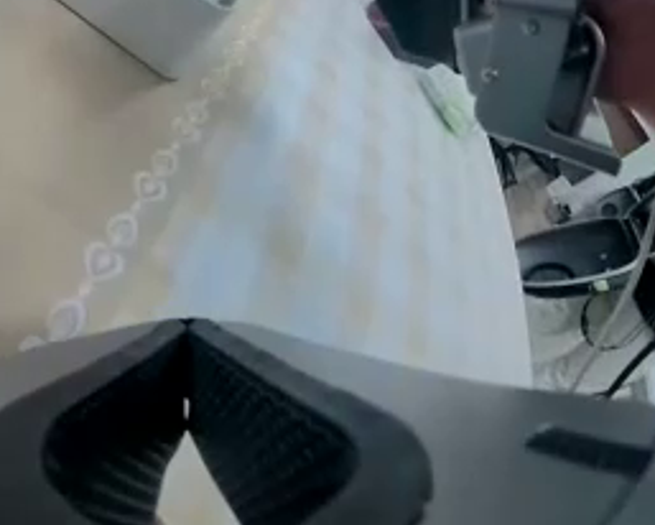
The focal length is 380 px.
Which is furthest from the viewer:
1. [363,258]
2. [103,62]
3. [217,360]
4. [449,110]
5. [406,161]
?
[449,110]

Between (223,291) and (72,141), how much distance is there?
0.113 metres

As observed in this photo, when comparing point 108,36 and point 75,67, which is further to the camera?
point 108,36

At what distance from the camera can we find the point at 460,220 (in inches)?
18.58

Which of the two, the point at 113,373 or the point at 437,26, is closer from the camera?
the point at 113,373

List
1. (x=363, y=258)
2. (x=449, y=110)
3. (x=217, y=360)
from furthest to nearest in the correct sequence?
(x=449, y=110) → (x=363, y=258) → (x=217, y=360)

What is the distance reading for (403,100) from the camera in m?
0.495

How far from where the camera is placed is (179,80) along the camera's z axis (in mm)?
224

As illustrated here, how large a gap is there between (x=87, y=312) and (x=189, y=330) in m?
0.077

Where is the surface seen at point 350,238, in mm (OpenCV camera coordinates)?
(17, -18, 303)

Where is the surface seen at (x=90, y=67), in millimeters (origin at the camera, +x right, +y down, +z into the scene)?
(-134, -109, 173)

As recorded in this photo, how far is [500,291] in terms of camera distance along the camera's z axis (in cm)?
49.3

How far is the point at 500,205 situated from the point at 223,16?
543mm

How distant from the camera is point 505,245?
1.844 ft

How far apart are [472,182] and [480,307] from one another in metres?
0.203

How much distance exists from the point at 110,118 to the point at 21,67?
0.194ft

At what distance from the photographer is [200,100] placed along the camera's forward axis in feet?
0.764

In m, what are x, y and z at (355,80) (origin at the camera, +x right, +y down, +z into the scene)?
(0.041, -0.202, 0.418)

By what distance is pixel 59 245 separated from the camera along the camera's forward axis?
14.4 cm

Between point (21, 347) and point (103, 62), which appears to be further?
point (103, 62)

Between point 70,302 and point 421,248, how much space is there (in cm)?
30.7

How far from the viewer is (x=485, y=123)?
14.7 centimetres

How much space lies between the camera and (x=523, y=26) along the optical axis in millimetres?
119
